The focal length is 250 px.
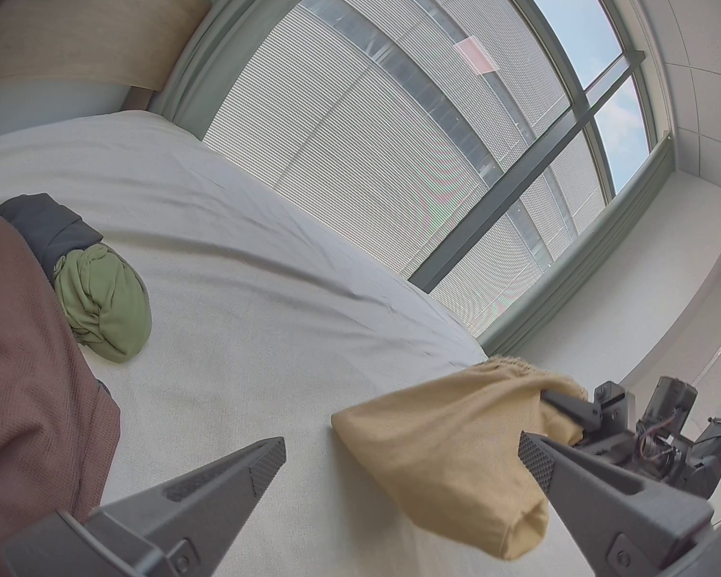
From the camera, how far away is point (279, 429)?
24.9 cm

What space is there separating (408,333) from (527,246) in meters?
1.32

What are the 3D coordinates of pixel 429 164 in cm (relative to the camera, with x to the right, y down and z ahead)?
(34.0, -65.4, 120.7)

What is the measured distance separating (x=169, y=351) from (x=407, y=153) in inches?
49.42

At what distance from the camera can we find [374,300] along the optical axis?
75.9 cm

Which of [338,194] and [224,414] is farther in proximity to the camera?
[338,194]

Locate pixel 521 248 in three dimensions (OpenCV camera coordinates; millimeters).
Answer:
(1070, -296, 1473)

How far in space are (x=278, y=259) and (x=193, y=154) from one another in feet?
1.74

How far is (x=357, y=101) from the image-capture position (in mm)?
994

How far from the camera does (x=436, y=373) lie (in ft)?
2.05

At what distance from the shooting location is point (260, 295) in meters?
0.41

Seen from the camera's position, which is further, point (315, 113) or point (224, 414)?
point (315, 113)

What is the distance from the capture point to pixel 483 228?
4.314 ft

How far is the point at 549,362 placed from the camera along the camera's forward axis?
153.0 cm

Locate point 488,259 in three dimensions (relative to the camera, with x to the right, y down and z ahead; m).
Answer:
(0.809, -0.201, 1.470)

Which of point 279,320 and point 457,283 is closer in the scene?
point 279,320

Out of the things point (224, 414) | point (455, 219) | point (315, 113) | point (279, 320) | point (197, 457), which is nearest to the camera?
point (197, 457)

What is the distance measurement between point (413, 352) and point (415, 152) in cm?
101.0

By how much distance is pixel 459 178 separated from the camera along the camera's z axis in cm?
127.2

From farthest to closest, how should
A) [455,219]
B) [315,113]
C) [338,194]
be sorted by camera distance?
[455,219], [338,194], [315,113]

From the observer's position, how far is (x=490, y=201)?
130.8cm

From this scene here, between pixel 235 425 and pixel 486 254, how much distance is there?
5.191 ft

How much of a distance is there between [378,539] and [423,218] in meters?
1.39
